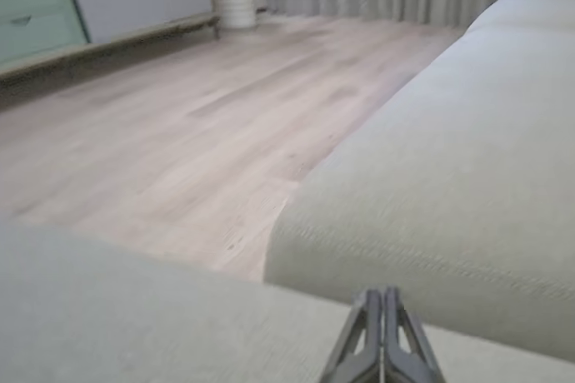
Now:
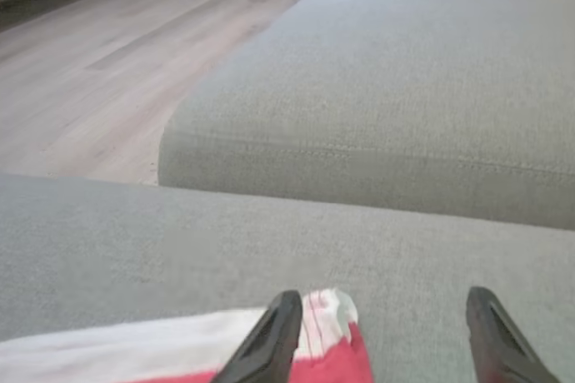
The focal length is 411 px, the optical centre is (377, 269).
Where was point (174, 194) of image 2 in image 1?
[311, 315]
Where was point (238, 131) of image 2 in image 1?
[355, 234]
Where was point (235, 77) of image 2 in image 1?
[353, 176]
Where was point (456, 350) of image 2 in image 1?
out of view
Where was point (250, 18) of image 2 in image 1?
[336, 81]
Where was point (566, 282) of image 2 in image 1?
out of view
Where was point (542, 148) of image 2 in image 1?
out of view
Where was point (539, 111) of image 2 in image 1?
out of view
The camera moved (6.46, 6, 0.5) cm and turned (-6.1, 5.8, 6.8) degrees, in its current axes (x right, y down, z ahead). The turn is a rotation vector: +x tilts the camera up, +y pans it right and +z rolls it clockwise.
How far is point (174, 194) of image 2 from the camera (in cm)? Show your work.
In image 1: (311, 315)
Lens distortion: small
Without the rotation = (311, 315) rotated by (6.1, -5.8, -6.8) degrees = (272, 282)
Parallax in x = 272 − 174 = 98 px
Pixels from centre = 272 − 377 = -105 px
Depth = (focal length × move right − pixels from centre × move ahead) ÷ parallax = (411 × 6.46 − (-105) × 0.5) ÷ 98 = (2655.06 − (-52.5)) ÷ 98 = 2707.56 ÷ 98 = 27.6 cm
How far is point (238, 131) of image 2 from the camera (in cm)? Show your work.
In image 1: (355, 234)
Lens distortion: small
Without the rotation = (355, 234) rotated by (6.1, -5.8, -6.8) degrees = (306, 194)
Parallax in x = 306 − 238 = 68 px
Pixels from centre = 306 − 377 = -71 px
Depth = (focal length × move right − pixels from centre × move ahead) ÷ parallax = (411 × 6.46 − (-71) × 0.5) ÷ 68 = (2655.06 − (-35.5)) ÷ 68 = 2690.56 ÷ 68 = 39.6 cm
